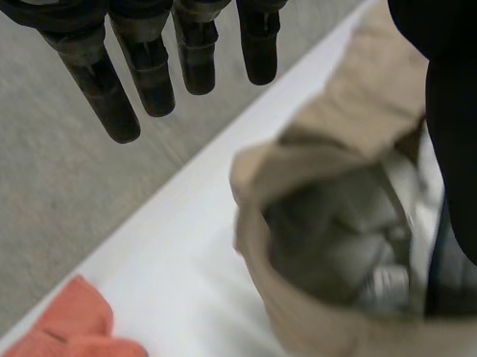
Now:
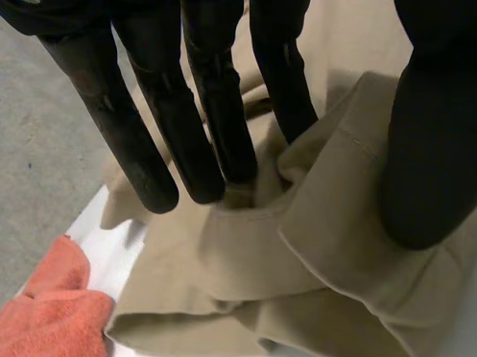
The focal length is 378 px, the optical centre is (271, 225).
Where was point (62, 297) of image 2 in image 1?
[98, 343]
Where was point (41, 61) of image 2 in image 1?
[82, 117]
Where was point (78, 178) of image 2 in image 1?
[94, 221]
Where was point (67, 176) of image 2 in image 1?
[85, 219]
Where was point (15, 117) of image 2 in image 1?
[50, 162]
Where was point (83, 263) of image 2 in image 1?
[106, 308]
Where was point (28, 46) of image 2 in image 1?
[74, 103]
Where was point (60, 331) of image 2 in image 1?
out of view
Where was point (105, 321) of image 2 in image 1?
out of view
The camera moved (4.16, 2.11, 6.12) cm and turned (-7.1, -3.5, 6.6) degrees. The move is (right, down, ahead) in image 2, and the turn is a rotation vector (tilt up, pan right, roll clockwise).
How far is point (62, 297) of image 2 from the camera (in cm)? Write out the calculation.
In image 1: (98, 343)
Lens distortion: small
With the camera's turn undone = (98, 343) rotated by (7.1, 3.5, -6.6) degrees = (141, 308)
Shift in x = 141 - 62 = 79 px
Pixels from centre = 141 - 271 = -130 px
Depth = (focal length * move right - pixels from centre * move ahead) / shift = (378 * 4.16 - (-130) * 6.12) / 79 = (1572.48 - (-795.6)) / 79 = 2368.08 / 79 = 30.0 cm
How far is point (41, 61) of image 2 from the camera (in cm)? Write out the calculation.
In image 1: (82, 117)
Lens distortion: small
With the camera's turn undone = (82, 117) rotated by (7.1, 3.5, -6.6) degrees = (89, 90)
Shift in x = 89 - 41 = 48 px
Pixels from centre = 89 - 271 = -182 px
Depth = (focal length * move right - pixels from centre * move ahead) / shift = (378 * 4.16 - (-182) * 6.12) / 48 = (1572.48 - (-1113.84)) / 48 = 2686.32 / 48 = 56.0 cm
